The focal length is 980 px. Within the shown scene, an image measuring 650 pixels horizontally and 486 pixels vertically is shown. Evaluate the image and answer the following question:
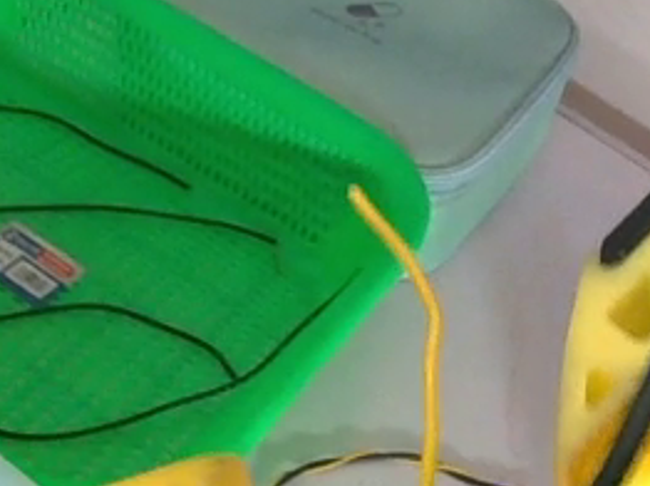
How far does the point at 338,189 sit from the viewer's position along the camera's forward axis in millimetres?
563

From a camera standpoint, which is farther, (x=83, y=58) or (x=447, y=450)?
(x=83, y=58)

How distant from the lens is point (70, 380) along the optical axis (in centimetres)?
52.8

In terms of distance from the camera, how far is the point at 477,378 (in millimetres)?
568

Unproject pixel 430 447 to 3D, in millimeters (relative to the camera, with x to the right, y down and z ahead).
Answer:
(56, 106, 520)

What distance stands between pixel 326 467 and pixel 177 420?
0.078 meters

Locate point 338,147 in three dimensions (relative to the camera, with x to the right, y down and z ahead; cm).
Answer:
(0.9, -5.4, 55.0)

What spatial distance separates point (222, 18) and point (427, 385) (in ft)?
0.821

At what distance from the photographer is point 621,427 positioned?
0.129 metres

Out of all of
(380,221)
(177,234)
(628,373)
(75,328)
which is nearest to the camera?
(628,373)

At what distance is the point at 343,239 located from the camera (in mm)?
569

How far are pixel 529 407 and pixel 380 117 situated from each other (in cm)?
18.7

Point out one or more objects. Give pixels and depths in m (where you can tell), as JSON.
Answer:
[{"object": "pale teal case", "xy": [370, 21], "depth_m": 0.632}, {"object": "yellow cable", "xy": [432, 373]}]

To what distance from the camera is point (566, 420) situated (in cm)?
13.9

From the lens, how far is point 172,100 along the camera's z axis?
60.2 cm

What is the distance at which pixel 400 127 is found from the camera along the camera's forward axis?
559 mm

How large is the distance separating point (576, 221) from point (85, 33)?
0.341 meters
